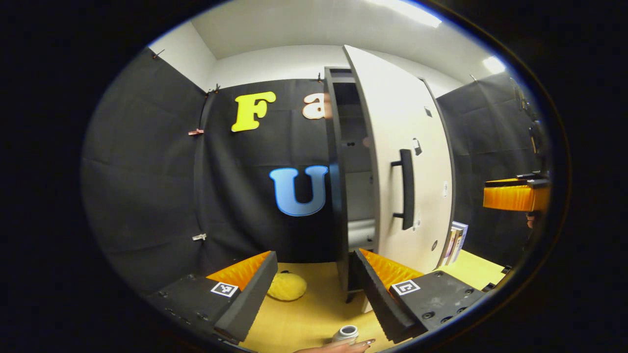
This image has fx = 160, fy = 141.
**Question:** Find the distance between the point at <359, 125> and the camera. Use centimetres. Leave out the unit.
**Answer:** 69.5

**Question:** What is the depth value of the point at <205, 151>? Use centimetres. Leave out the unit.
**Answer:** 82.8

**Question:** i need the depth for the point at <288, 80>
Use centimetres. Leave out the unit.
**Answer:** 91.2

**Question:** I'd like the distance from the camera to the point at <287, 256>. Use centimetres. Leave out the unit.
**Answer:** 89.0

**Question:** Judging from the image, how far is the point at <185, 150> from the point at <287, 256>? Use centimetres. Leave out the unit.
**Answer:** 99.5

**Question:** At what distance from the camera does the point at <284, 239> appear? Use centimetres. Leave out the unit.
**Answer:** 89.2

**Question:** What's the straight distance from the point at <297, 111> over to the point at <288, 80>? Use centimetres. Leave out the unit.
**Answer:** 31.7

**Question:** How much distance separates the camera from the point at <297, 111>? Use centimetres. Leave out the unit.
**Answer:** 91.4

